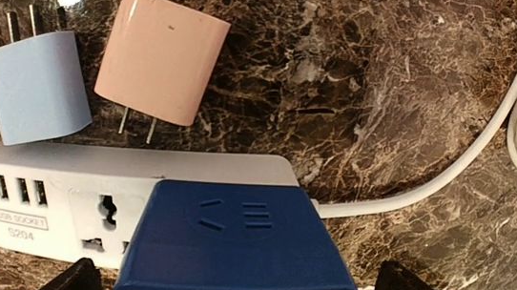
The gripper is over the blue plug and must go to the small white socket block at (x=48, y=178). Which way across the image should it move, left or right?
Left.
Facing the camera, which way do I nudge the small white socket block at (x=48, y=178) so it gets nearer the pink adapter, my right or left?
Left.
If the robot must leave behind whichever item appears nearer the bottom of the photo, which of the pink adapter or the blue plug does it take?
The pink adapter.
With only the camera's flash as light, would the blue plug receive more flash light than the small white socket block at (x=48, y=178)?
Yes.
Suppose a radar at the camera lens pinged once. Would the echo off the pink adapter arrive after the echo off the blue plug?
Yes.
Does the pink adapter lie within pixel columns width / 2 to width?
No.
